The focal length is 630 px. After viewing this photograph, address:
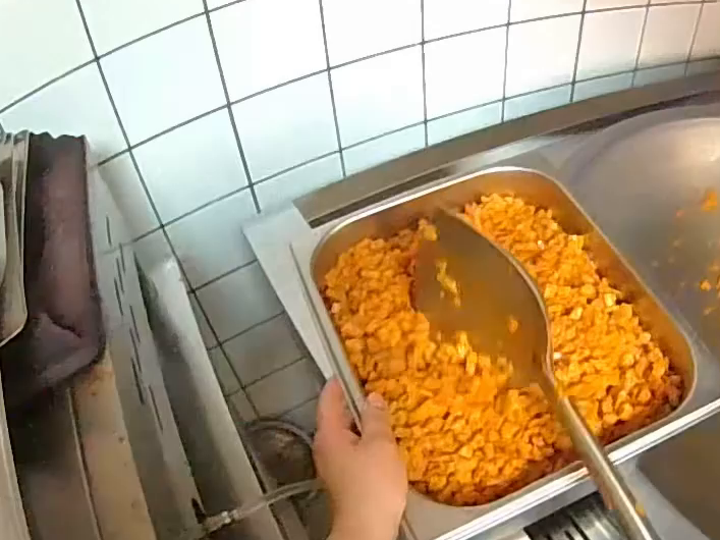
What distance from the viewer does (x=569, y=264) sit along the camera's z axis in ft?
1.690

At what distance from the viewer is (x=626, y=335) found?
471 millimetres

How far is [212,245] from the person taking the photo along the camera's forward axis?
1018mm

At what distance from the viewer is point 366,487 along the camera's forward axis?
0.381 metres

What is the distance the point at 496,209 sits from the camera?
58.1 centimetres

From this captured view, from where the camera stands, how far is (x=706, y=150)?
0.881 m

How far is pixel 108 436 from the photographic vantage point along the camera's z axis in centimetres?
34.9

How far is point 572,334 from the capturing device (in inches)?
18.09

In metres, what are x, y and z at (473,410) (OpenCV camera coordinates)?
(0.083, 0.103, 0.445)

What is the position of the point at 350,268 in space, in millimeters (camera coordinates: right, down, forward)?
(-9, -1, 582)

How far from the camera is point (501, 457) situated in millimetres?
419
